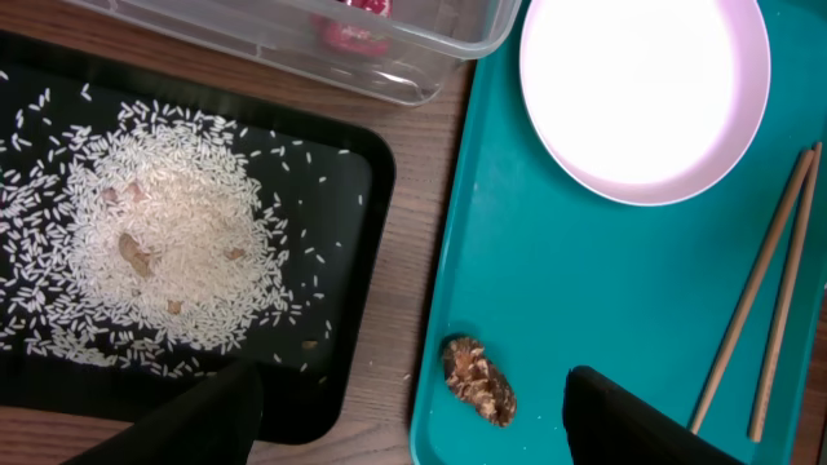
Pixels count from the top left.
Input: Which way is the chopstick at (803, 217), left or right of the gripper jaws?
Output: Right
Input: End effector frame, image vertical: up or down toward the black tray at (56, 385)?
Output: Down
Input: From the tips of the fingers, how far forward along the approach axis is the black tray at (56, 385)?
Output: Approximately 109 mm
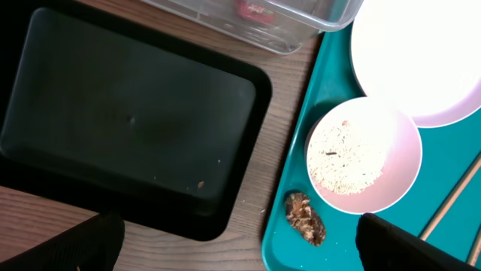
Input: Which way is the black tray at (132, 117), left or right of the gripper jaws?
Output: Left
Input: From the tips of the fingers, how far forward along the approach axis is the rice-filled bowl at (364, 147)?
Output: Approximately 170 mm
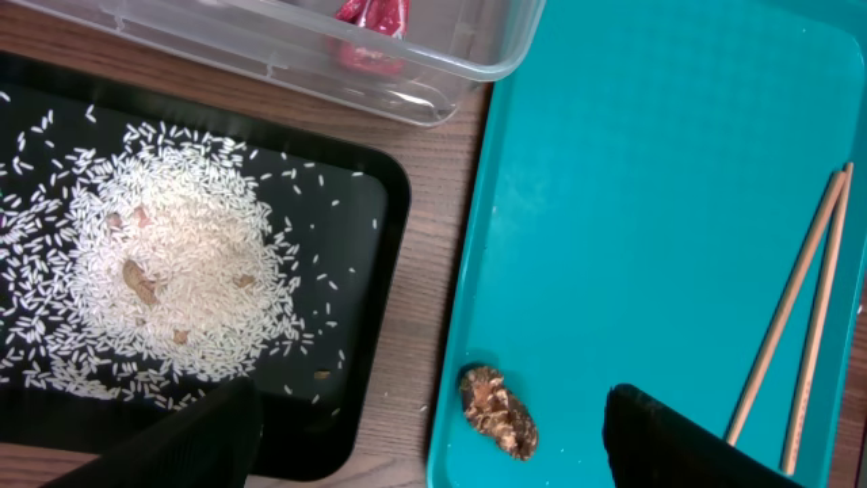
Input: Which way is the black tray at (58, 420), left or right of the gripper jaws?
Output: Left
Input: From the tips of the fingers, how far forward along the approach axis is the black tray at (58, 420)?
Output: Approximately 105 mm
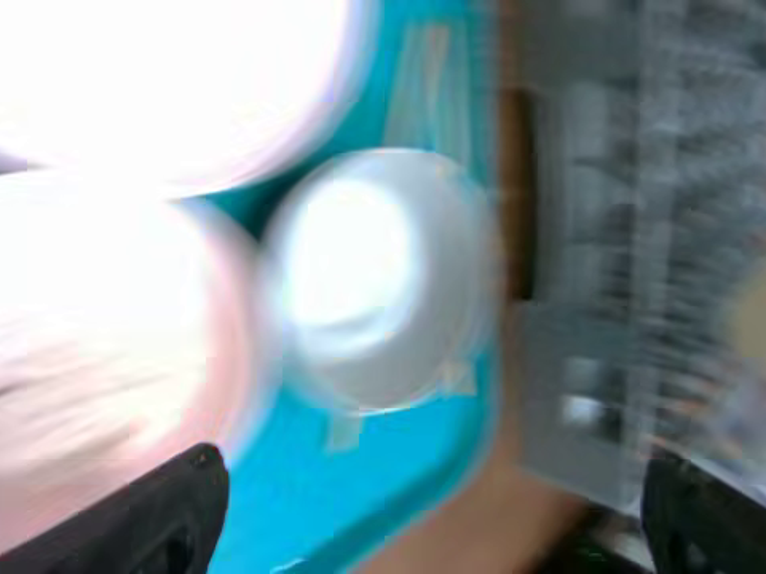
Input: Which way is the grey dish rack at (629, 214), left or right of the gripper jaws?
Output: Right
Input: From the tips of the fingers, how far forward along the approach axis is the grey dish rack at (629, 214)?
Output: Approximately 253 mm
